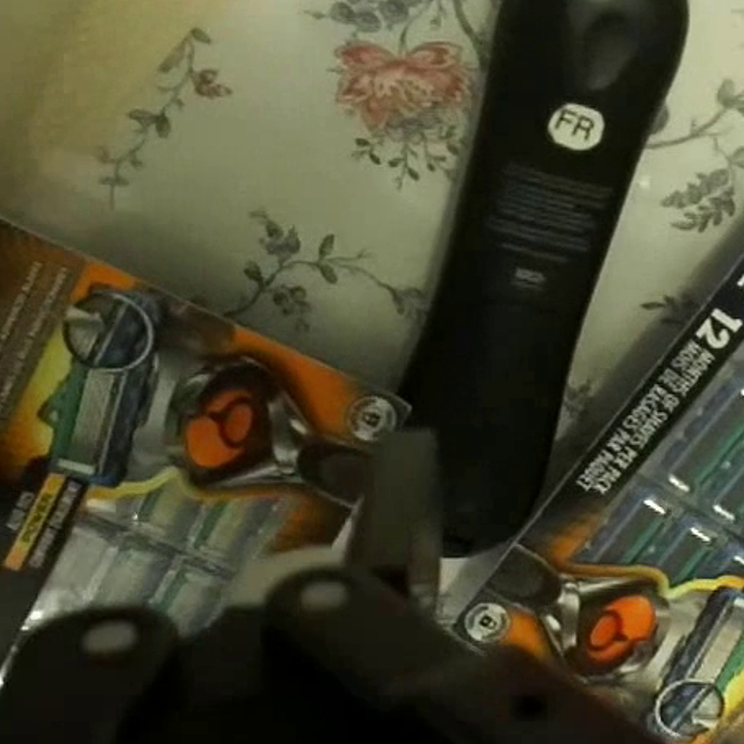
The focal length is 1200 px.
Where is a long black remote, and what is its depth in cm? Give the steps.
Location: (589, 35)
Opposite edges: (454, 221), (603, 259)
Span in the image = sqrt((603 - 454)^2 + (259 - 221)^2) = 154 px
True span: about 4.3 cm
Distance = focal length * true span / span in the image = 1200 * 4.3 / 154 = 33.5 cm
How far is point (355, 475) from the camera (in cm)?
35.4
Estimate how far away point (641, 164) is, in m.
0.36
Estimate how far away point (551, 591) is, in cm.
38.3
